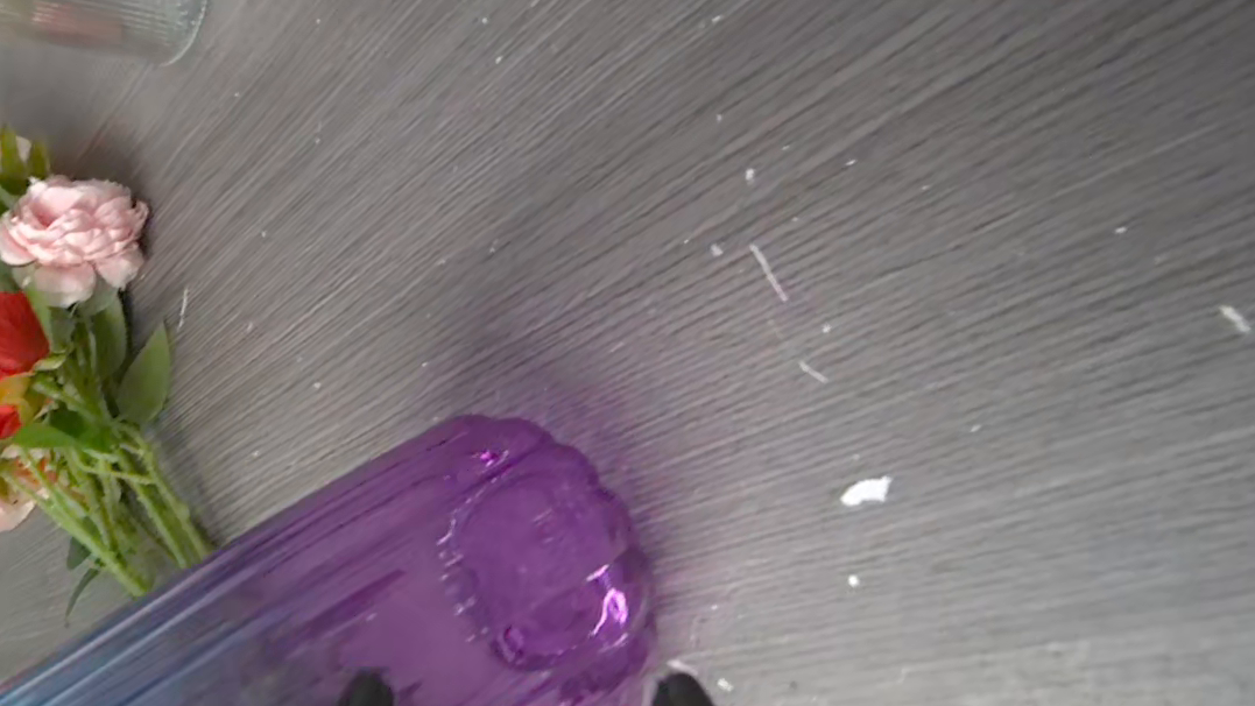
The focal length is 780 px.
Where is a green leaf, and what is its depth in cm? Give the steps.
Position in the image: (145, 385)
Edge pixels: (129, 419), (169, 338)
Span in the image = √((169 - 129)² + (419 - 338)²) = 90 px
True span ≈ 4.8 cm
Distance from the camera = focal length · true span / span in the image = 780 · 4.8 / 90 = 41.6 cm
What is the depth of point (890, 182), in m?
0.188
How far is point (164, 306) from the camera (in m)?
0.411
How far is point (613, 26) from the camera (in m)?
0.234
